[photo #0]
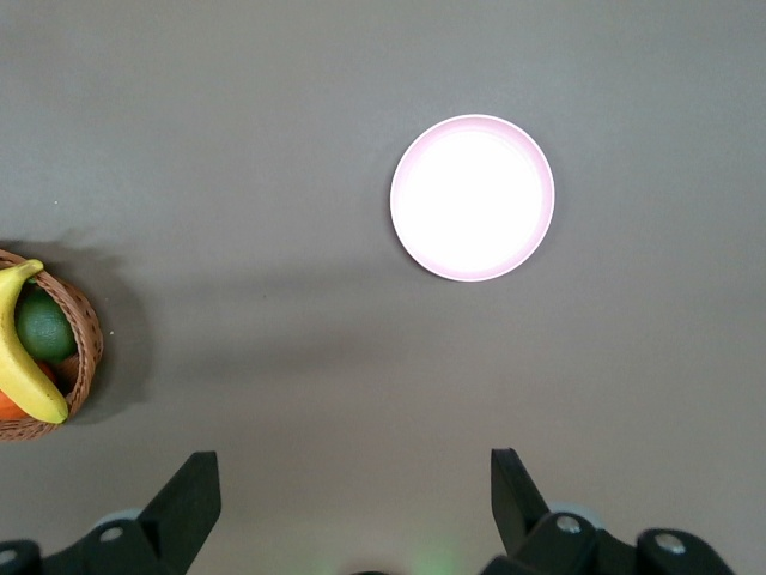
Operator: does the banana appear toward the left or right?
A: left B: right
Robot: A
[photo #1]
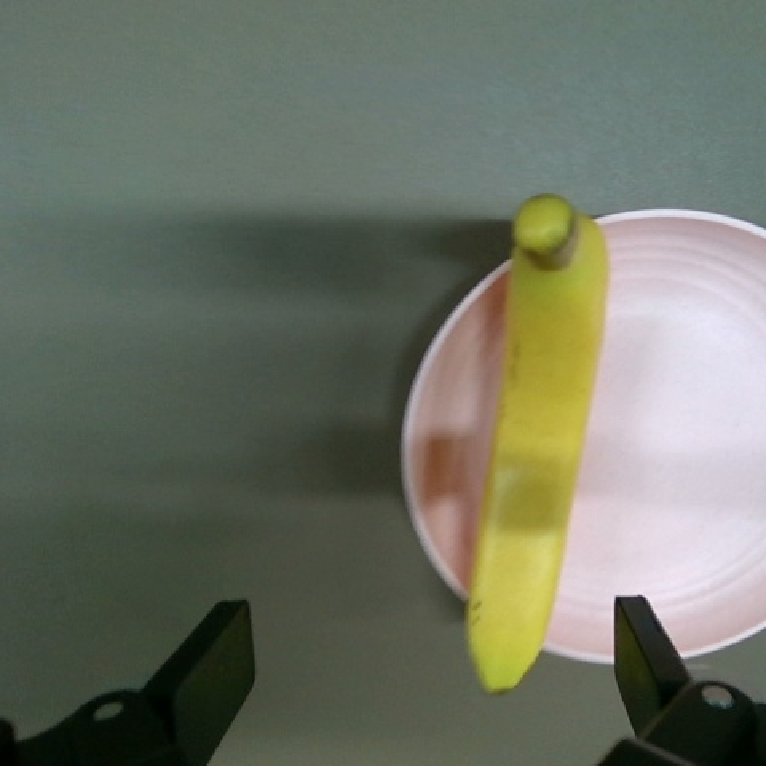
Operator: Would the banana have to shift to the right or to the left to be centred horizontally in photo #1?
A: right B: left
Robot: B
